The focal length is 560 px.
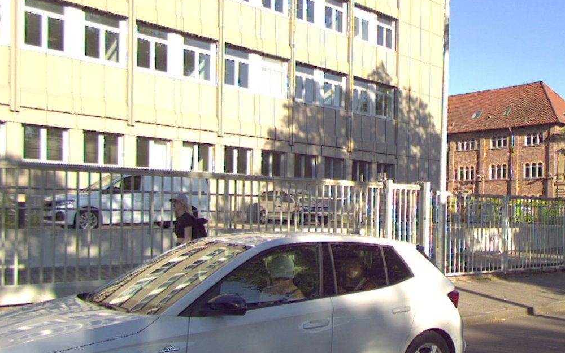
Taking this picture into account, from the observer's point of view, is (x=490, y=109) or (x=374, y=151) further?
(x=490, y=109)

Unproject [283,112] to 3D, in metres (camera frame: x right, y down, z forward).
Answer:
(0.16, -3.52, 33.24)

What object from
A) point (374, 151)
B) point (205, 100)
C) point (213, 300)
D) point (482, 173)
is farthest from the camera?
point (482, 173)

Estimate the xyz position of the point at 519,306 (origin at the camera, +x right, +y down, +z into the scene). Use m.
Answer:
(3.97, 2.10, 8.86)

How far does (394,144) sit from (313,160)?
7142 mm

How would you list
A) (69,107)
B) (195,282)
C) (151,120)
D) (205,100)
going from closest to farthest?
(195,282) → (69,107) → (151,120) → (205,100)

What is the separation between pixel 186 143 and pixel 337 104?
10.7 meters

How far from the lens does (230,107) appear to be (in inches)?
1230

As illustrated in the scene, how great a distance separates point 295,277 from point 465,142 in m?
67.0

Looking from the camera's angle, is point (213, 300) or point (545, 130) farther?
point (545, 130)

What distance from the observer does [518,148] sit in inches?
2412

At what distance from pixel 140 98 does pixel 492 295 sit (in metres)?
22.0

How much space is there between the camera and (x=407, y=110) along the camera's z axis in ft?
130

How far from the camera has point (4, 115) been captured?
24.9 m

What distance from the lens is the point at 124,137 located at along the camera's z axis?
27.7 m

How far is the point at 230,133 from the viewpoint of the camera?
31010 mm

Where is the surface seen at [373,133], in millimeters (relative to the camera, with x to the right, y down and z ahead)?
(6220, -2797, 37697)

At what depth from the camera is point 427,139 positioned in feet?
134

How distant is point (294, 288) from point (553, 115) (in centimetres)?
6175

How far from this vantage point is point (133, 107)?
27872 mm

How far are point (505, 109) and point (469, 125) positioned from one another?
4.55m

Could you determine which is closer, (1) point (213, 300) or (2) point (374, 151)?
(1) point (213, 300)

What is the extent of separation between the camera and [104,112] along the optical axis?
89.1 feet
